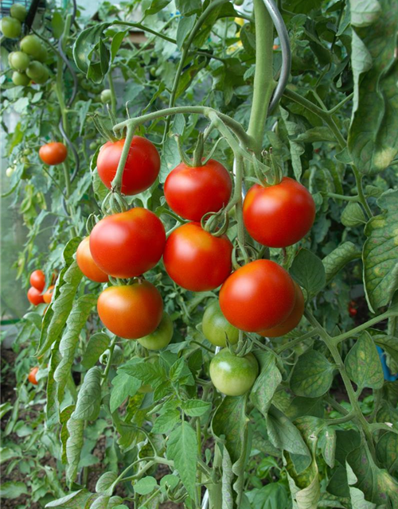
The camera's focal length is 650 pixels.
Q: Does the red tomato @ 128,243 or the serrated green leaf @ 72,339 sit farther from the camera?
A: The serrated green leaf.
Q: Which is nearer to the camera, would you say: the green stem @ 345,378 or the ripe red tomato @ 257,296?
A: The ripe red tomato.
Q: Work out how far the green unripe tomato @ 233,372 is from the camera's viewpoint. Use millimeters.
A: 621 millimeters.
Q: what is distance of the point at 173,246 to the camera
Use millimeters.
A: 593 millimeters.
